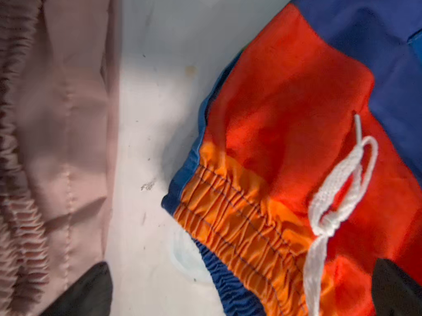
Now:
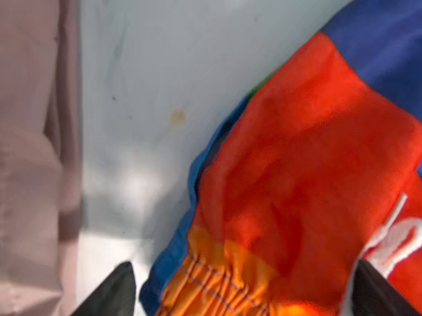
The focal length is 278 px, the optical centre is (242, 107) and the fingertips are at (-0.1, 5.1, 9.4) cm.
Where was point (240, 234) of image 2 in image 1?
[237, 154]
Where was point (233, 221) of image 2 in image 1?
[232, 142]
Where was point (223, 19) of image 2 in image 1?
out of view
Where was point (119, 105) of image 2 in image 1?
[147, 61]
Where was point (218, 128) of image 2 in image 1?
[220, 74]
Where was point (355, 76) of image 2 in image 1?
[317, 35]
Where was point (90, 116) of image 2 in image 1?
[127, 69]
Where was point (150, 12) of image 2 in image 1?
out of view
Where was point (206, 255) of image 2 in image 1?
[213, 164]
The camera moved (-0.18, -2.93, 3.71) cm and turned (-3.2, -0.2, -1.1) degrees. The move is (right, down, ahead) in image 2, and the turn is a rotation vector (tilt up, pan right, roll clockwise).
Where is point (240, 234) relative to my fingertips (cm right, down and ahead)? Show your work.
Match in image 1: (237, 154)
Lens distortion: small
With the camera's turn undone = (237, 154) rotated by (3.2, 0.2, 1.1) degrees = (237, 138)
Disparity in y = 138 − 234 = -96 px
Pixels from centre = 138 − 107 = 31 px
Depth = (focal length × move down − pixels from centre × move ahead) ÷ disparity = (278 × (-2.93) − 31 × 3.71) ÷ (-96) = (-814.54 − 115.01) ÷ (-96) = -929.55 ÷ (-96) = 9.7 cm
Right of the camera ≈ 0.0 cm
Down from the camera ≈ 4.1 cm
From the fingertips = (right, down, depth) − fingertips = (0.0, 4.1, 9.7) − (-0.1, 5.1, 9.4) = (0.1, -1.0, 0.3) cm
Between the fingers? maybe
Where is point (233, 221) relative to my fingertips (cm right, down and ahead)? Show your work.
Match in image 1: (232, 142)
Lens distortion: small
With the camera's turn undone = (232, 142) rotated by (3.2, 0.2, 1.1) degrees = (233, 126)
Disparity in y = 126 − 221 = -95 px
Pixels from centre = 126 − 107 = 19 px
Depth = (focal length × move down − pixels from centre × move ahead) ÷ disparity = (278 × (-2.93) − 19 × 3.71) ÷ (-95) = (-814.54 − 70.49) ÷ (-95) = -885.03 ÷ (-95) = 9.3 cm
Right of the camera ≈ -0.3 cm
Down from the camera ≈ 3.5 cm
From the fingertips = (right, down, depth) − fingertips = (-0.3, 3.5, 9.3) − (-0.1, 5.1, 9.4) = (-0.2, -1.6, -0.1) cm
Between the fingers? maybe
